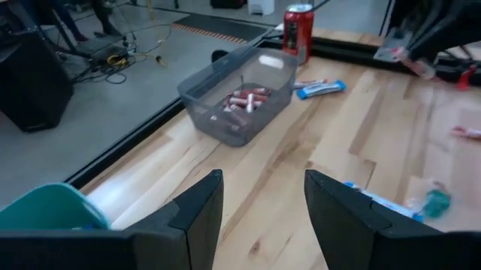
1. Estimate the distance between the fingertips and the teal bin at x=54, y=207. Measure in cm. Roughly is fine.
Roughly 30 cm.
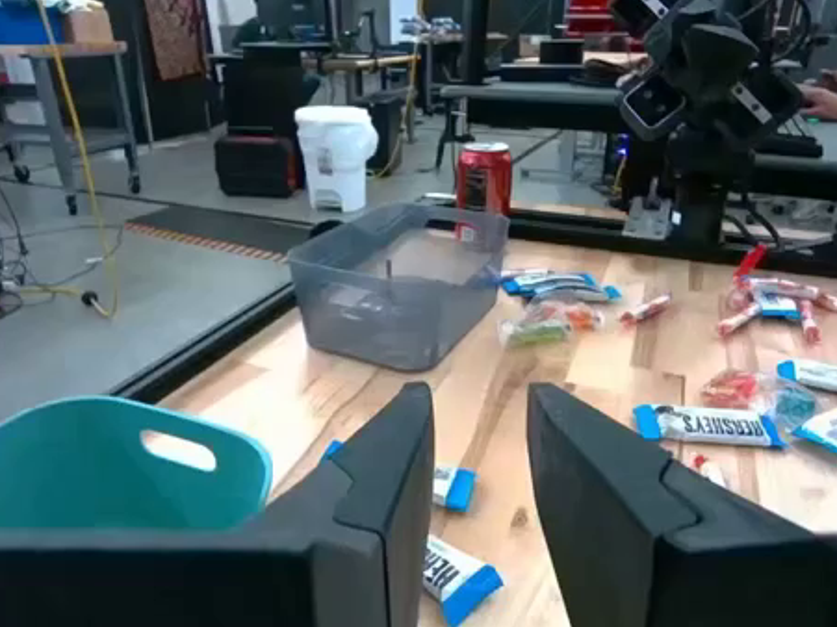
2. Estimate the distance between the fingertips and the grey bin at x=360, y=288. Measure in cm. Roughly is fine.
Roughly 36 cm.
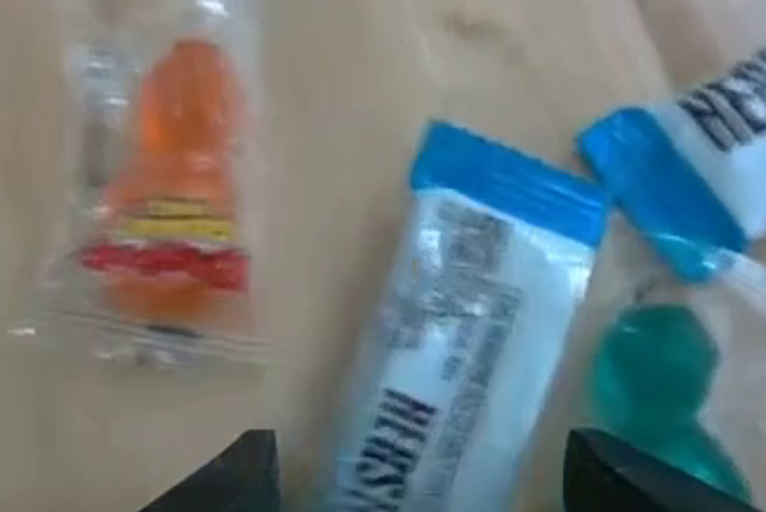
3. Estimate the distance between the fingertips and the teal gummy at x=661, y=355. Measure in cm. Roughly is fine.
Roughly 4 cm.
